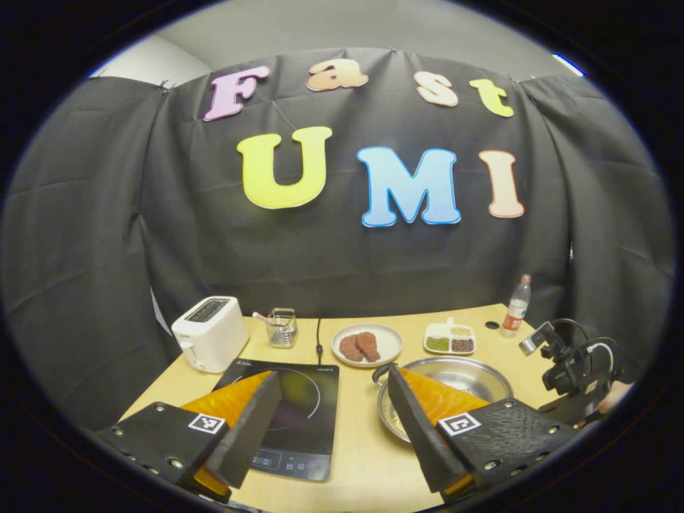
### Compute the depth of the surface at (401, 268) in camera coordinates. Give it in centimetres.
Roughly 84.8 centimetres from the viewpoint.

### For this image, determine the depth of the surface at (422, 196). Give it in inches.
31.0 inches.

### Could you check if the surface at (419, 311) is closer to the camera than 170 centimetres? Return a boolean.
true

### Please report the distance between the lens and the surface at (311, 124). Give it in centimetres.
It's 72.4 centimetres away.

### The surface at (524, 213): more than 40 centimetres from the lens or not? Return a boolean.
true

